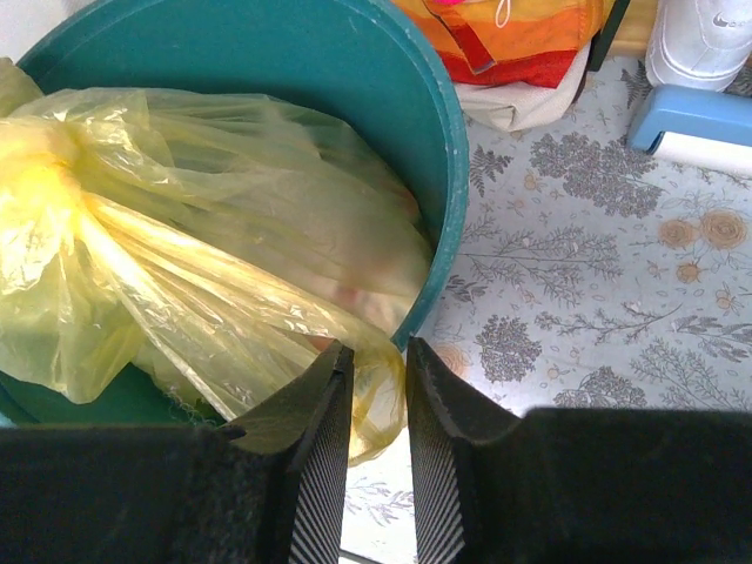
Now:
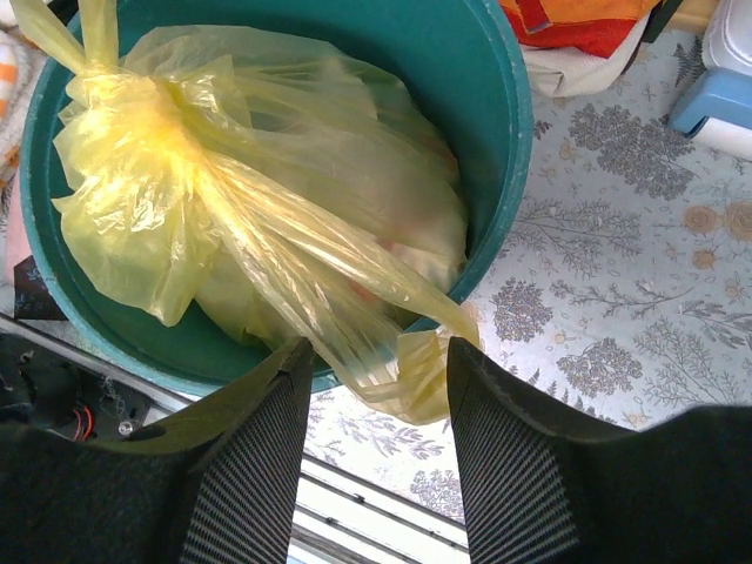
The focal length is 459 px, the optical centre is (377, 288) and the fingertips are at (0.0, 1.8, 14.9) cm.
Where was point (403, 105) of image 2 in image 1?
[351, 146]
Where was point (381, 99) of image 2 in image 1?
[324, 140]
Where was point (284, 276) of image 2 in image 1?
[192, 329]
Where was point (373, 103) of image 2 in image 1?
[314, 143]
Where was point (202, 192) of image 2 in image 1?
[86, 240]
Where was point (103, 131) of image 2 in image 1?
out of view
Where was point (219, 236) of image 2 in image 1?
[114, 291]
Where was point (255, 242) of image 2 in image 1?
[154, 292]
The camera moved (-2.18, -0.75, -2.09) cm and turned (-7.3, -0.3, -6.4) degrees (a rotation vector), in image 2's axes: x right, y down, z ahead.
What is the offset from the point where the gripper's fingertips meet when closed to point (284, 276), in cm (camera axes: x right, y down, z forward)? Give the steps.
In image 1: (192, 329)
Lens distortion: small
Without the rotation = (192, 329) rotated by (7.3, 0.3, 6.4) degrees = (195, 250)
Parallax in x = 195 - 284 = -89 px
Pixels from centre = 195 - 377 = -182 px
Depth = (focal length * move right - pixels from centre * move ahead) / parallax = (459 * (-2.18) - (-182) * (-2.09)) / (-89) = (-1000.62 - 380.38) / (-89) = -1381 / (-89) = 15.5 cm
Right of the camera = (x - centre x) * depth / focal length = (284 - 377) * 15.5 / 459 = -3.1 cm
Down from the camera = (y - centre y) * depth / focal length = (276 - 288) * 15.5 / 459 = -0.4 cm
Offset = (right, down, depth) - fingertips = (-3.1, -0.4, 15.5) - (0.0, 1.8, 14.9) = (-3.1, -2.2, 0.6) cm
Would the fingertips close on that exact spot? no
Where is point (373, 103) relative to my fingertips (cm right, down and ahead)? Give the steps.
In image 1: (314, 143)
Lens distortion: small
Without the rotation = (314, 143) rotated by (7.3, 0.3, 6.4) degrees = (334, 69)
Parallax in x = 334 - 373 = -39 px
Pixels from centre = 334 - 377 = -43 px
Depth = (focal length * move right - pixels from centre * move ahead) / parallax = (459 * (-2.18) - (-43) * (-2.09)) / (-39) = (-1000.62 - 89.87) / (-39) = -1090.49 / (-39) = 28.0 cm
Right of the camera = (x - centre x) * depth / focal length = (373 - 377) * 28.0 / 459 = -0.2 cm
Down from the camera = (y - centre y) * depth / focal length = (103 - 288) * 28.0 / 459 = -11.3 cm
Offset = (right, down, depth) - fingertips = (-0.2, -11.3, 28.0) - (0.0, 1.8, 14.9) = (-0.2, -13.1, 13.1) cm
Would the fingertips close on that exact spot? no
